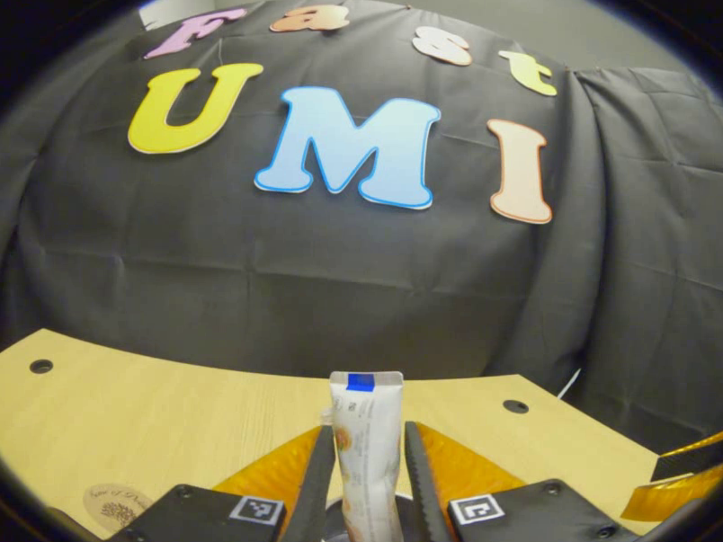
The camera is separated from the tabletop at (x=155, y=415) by 27.8 cm.
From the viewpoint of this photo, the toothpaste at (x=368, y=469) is 10.1 cm away.
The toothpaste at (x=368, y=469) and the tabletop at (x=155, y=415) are 36.8 cm apart.
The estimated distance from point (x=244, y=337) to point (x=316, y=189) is 43.2 cm.
